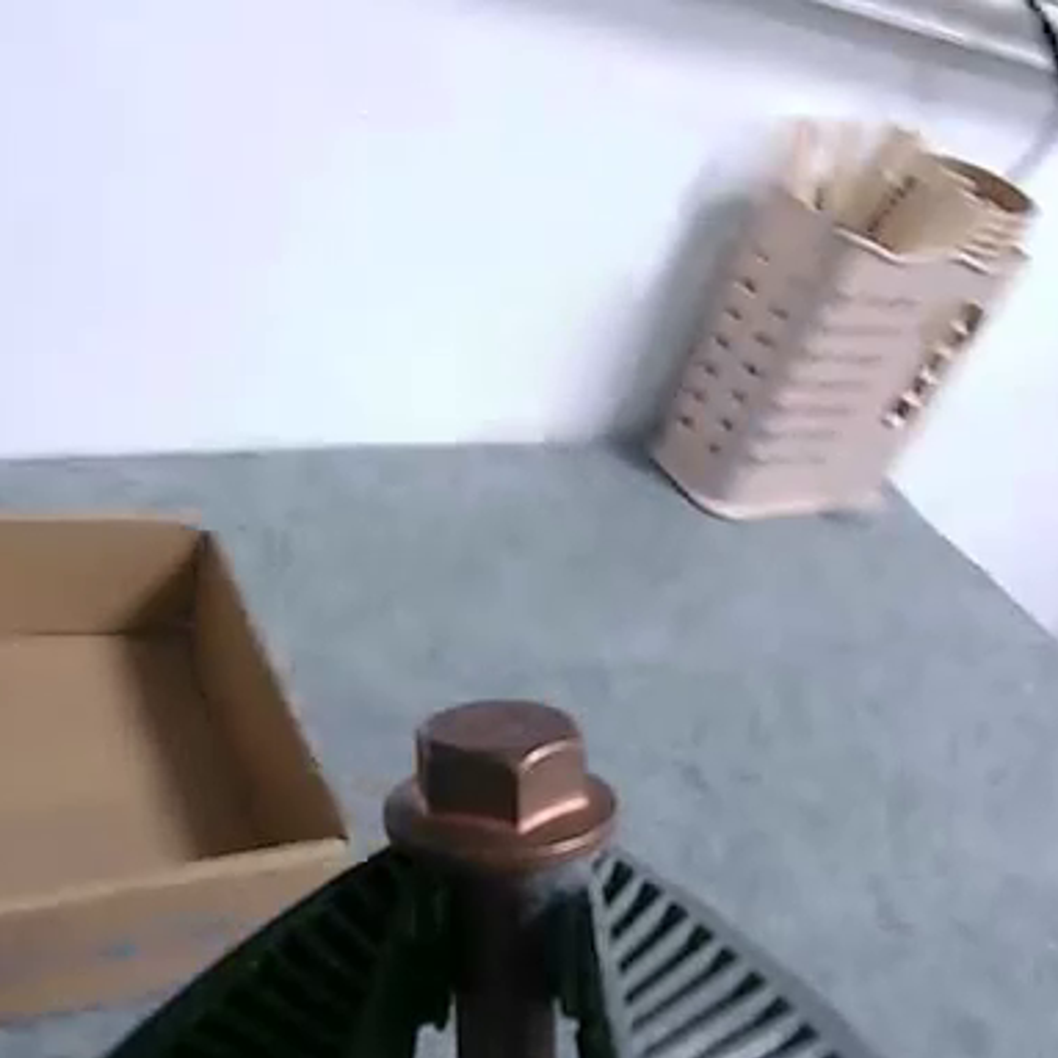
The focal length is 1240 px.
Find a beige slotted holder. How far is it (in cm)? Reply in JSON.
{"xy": [835, 332], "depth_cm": 64.1}
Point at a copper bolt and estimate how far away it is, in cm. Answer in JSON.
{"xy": [506, 791], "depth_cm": 11.7}
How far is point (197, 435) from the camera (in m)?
0.552
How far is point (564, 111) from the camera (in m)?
0.549
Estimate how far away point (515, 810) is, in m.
0.117
